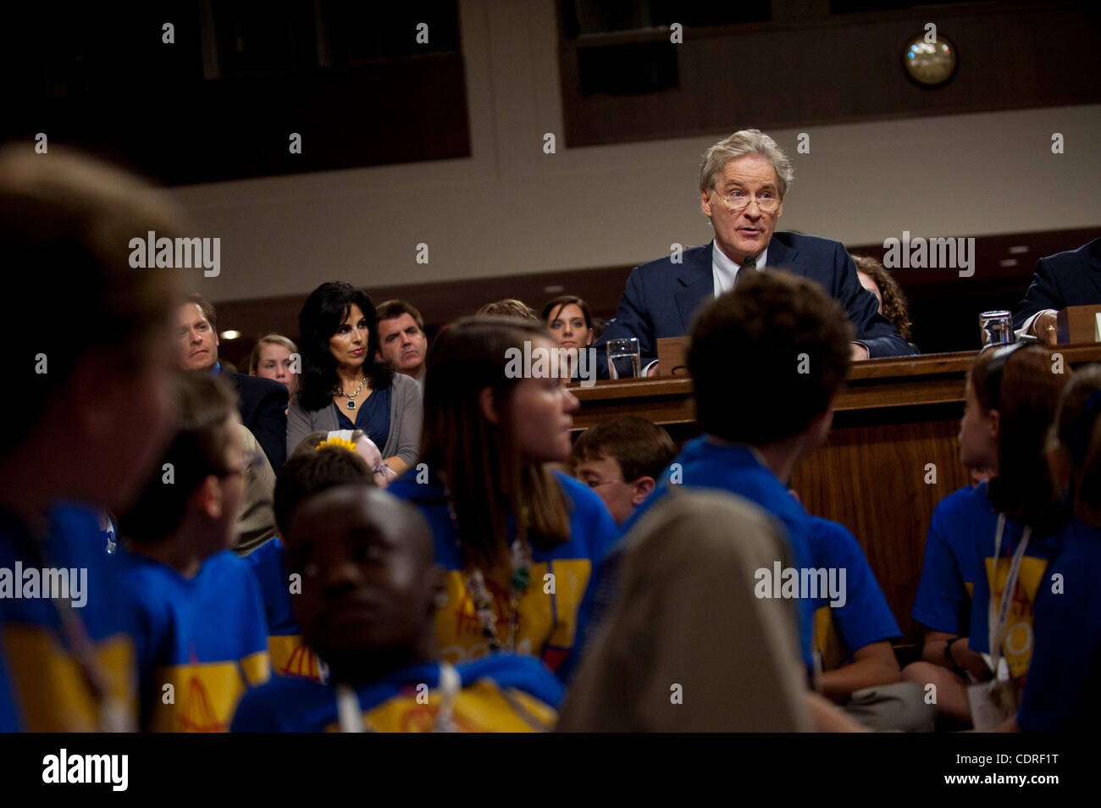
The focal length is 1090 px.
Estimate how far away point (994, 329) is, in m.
2.795
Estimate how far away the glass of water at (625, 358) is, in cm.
298.6
